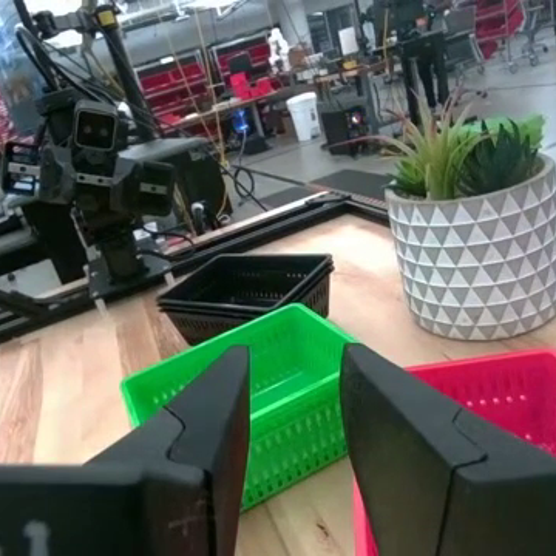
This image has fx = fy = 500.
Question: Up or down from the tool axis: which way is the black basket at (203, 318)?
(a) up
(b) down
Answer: (b)

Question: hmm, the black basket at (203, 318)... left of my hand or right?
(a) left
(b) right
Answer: (a)

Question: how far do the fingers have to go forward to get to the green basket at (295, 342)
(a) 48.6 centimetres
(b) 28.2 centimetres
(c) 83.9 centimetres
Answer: (b)

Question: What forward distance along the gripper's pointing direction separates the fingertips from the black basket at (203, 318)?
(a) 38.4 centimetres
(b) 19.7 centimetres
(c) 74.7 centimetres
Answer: (a)

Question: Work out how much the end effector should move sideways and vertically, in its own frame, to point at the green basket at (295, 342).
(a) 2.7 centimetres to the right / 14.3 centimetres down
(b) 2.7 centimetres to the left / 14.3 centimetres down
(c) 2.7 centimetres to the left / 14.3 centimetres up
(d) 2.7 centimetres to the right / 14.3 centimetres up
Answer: (a)

